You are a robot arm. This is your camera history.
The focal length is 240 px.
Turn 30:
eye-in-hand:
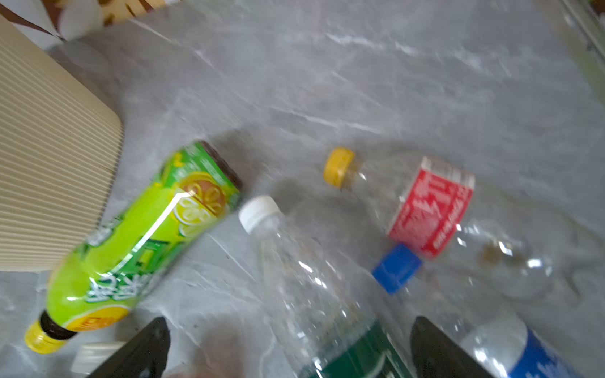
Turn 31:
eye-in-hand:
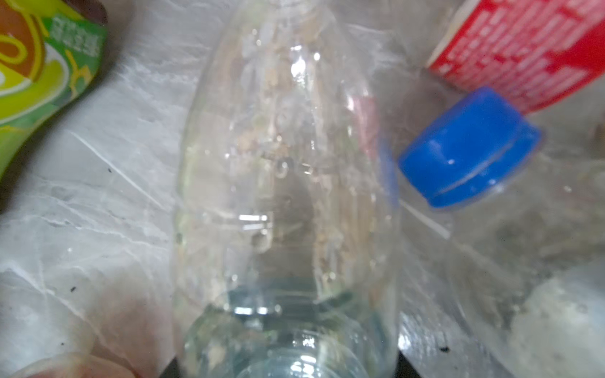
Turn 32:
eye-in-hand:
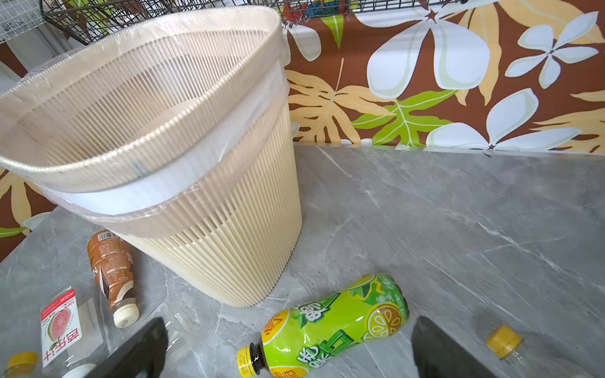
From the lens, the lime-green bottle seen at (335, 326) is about 28 cm away.
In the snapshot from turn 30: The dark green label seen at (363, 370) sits 13 cm from the camera.
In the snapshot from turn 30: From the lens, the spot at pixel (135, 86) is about 32 cm away.
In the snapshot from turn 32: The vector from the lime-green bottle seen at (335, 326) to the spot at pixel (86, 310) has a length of 42 cm.
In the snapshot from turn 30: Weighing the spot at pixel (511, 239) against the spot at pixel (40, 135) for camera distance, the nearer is the spot at pixel (511, 239).
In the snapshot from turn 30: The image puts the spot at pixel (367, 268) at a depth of 21 cm.
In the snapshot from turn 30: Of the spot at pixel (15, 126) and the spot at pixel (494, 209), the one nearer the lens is the spot at pixel (494, 209).
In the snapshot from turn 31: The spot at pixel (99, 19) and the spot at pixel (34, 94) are 4 cm apart.
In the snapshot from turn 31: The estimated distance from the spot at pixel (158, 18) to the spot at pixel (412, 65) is 12 cm.
